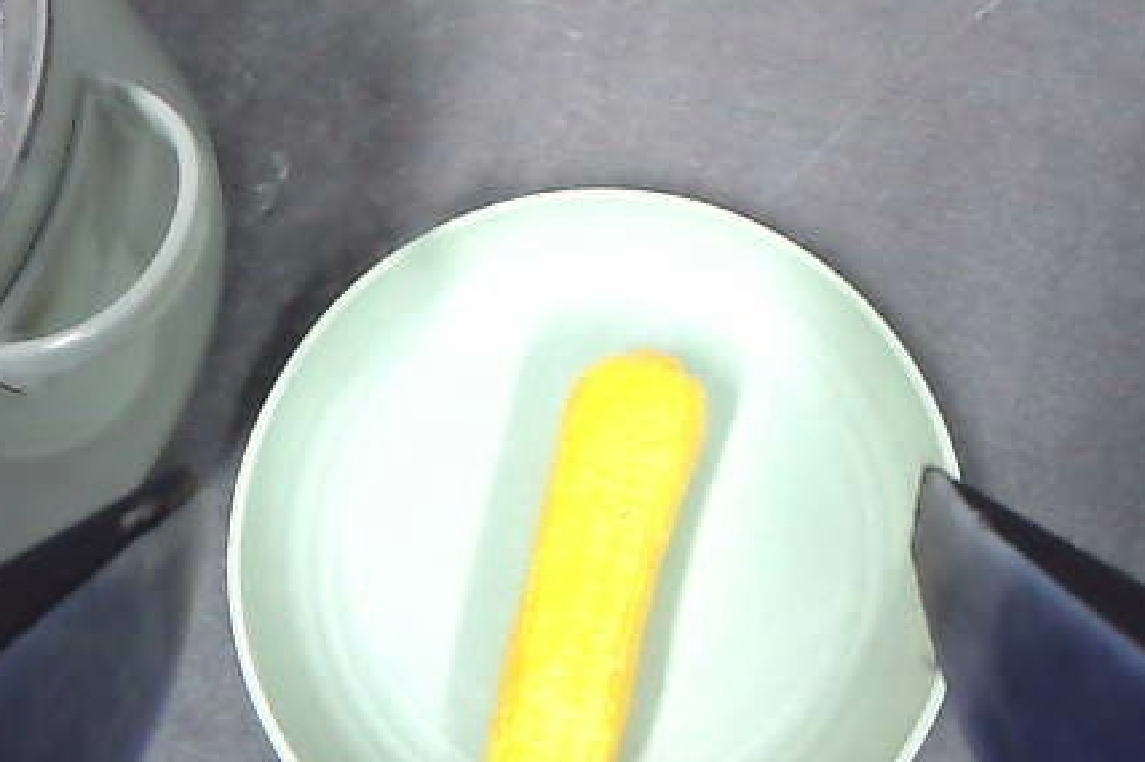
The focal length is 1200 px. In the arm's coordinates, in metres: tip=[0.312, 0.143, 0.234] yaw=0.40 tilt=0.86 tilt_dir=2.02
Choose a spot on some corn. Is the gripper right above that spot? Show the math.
Corn: at (632, 429)
Going straight down, the gripper lands at: (596, 725)
Gap right in the picture ≈ 0.010 m
Gap up in the picture ≈ 0.073 m
Picture right, in the arm's axes = (cos(yaw), sin(yaw)) = (cos(0.40), sin(0.40)) = (0.921, 0.389)
Picture up, in the arm's axes = (-sin(yaw), cos(yaw)) = (-0.389, 0.921)
Move = gap right * picture right + gap up * picture up = 0.010 * (0.921, 0.389) + 0.073 * (-0.389, 0.921) = (-0.019, 0.071) m
New position = tip + move = (0.312, 0.143) + (-0.019, 0.071) = (0.293, 0.214) m
Distance to move = sqrt((-0.019)^2 + 0.071^2) = 0.073 m
Lined up (within 0.02 m)? 0.073 >= 0.02, so no
